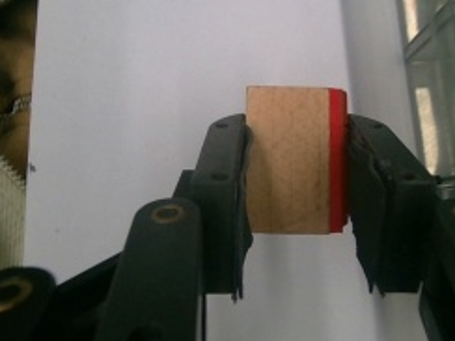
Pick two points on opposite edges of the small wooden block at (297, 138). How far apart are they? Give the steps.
True size ≈ 3.3 cm
Opposite edges: (297, 86), (297, 233)
Size in pixels = 233 − 86 = 147 px
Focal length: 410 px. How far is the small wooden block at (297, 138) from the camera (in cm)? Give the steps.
Depth = focal length × true size ÷ size in pixels = 410 × 3.3 ÷ 147 = 9.2 cm
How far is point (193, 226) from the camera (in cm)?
6.3
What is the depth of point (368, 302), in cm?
13.9
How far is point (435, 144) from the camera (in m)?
0.147
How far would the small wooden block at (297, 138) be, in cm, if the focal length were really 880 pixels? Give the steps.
Depth = focal length × true size ÷ size in pixels = 880 × 3.3 ÷ 147 = 19.8 cm
